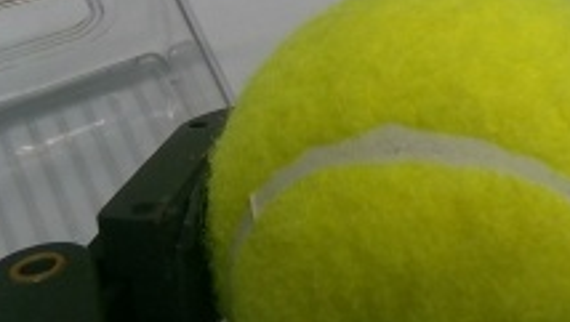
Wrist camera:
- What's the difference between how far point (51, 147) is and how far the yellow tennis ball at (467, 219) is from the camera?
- Approximately 19.6 cm.
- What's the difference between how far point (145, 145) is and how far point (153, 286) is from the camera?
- Approximately 17.1 cm.
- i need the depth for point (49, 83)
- Depth: 24.7 cm.
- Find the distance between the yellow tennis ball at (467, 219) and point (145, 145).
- 21.0 cm
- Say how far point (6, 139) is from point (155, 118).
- ~5.5 cm
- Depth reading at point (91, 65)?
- 25.1 cm, roughly.
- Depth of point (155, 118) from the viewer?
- 24.8 cm.
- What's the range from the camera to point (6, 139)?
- Maybe 24.1 cm.
